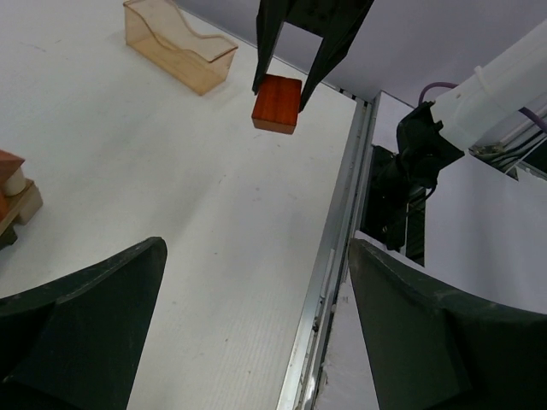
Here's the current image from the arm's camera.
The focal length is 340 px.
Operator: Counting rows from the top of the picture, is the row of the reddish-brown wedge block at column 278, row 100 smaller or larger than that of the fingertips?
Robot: smaller
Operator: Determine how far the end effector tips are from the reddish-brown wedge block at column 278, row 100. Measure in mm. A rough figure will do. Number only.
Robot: 124
